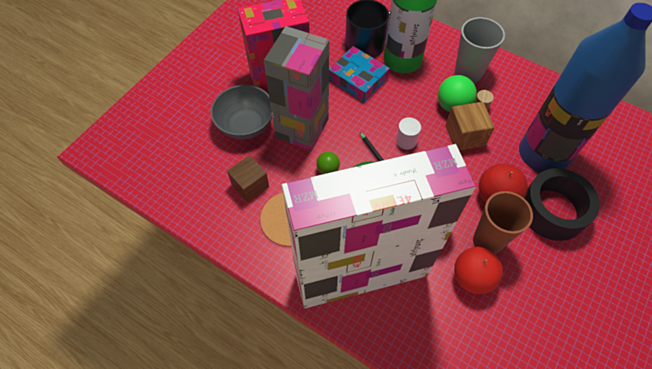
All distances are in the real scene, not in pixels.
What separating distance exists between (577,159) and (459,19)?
0.511m

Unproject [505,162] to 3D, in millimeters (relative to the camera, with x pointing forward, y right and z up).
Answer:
(860, 309, 38)

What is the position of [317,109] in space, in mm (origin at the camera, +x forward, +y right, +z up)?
(811, -13, 122)

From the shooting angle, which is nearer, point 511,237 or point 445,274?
point 511,237

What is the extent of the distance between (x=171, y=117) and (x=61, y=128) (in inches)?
41.15

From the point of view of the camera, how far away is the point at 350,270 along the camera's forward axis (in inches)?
25.19

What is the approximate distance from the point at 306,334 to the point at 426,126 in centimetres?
75.6

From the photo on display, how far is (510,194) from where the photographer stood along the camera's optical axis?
0.713 meters

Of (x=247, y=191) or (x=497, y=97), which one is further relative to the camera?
(x=497, y=97)

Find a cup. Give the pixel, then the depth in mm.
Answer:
(476, 55), 871 mm

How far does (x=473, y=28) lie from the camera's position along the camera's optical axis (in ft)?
2.954

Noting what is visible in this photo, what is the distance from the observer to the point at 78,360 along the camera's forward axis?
1357mm

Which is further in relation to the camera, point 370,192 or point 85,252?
point 85,252

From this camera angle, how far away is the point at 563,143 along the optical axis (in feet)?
2.532

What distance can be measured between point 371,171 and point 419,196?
0.056 meters

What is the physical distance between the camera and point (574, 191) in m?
0.803

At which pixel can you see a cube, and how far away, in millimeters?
(248, 178), 791 millimeters

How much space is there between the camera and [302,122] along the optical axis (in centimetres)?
80.8

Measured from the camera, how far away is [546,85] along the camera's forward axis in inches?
37.16
